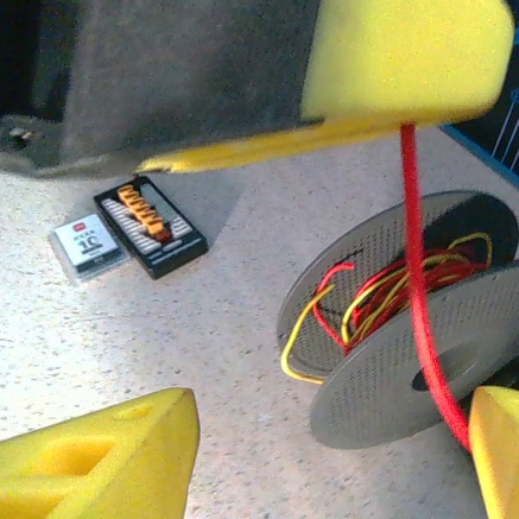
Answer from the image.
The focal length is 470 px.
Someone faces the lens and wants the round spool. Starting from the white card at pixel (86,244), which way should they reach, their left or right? left
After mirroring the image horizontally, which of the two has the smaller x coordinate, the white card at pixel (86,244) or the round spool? the round spool
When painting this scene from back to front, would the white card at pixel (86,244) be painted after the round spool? no
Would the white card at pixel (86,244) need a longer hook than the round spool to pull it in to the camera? yes
